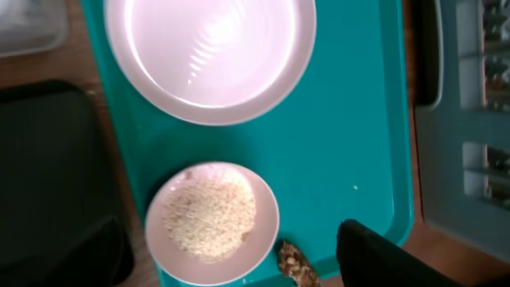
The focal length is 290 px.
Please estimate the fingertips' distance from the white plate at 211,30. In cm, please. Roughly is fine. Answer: 21
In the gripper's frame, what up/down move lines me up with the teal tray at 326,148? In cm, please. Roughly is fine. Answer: 8 down
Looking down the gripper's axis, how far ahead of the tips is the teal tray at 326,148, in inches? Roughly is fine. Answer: 8
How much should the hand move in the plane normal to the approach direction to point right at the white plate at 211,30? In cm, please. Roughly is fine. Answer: 2 to the left, 4 up
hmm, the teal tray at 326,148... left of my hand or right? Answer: right
